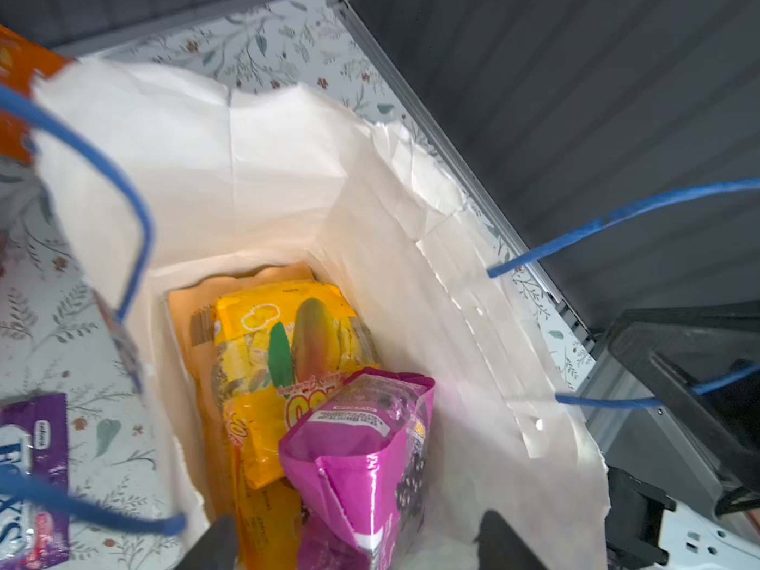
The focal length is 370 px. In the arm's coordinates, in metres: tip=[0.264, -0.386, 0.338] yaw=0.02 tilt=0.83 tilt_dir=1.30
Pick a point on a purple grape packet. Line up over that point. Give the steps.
Purple grape packet: pixel (359, 450)
Where the gripper would land: (273, 482)
Offset right in the image ≈ 0.035 m
Offset up in the image ≈ 0.020 m
Image right, in the arm's axes = (cos(yaw), sin(yaw)) = (cos(0.02), sin(0.02)) = (1.000, 0.020)
Image up, in the arm's axes = (-sin(yaw), cos(yaw)) = (-0.020, 1.000)
Move = offset right × image right + offset up × image up = 0.035 × (1.000, 0.020) + 0.020 × (-0.020, 1.000) = (0.035, 0.021) m
New position = tip + move = (0.264, -0.386) + (0.035, 0.021) = (0.299, -0.365) m
Length of the move = √(0.035² + 0.021²) = 0.041 m
Lined up before moving (within 0.02 m)? 0.041 ≥ 0.02, so no
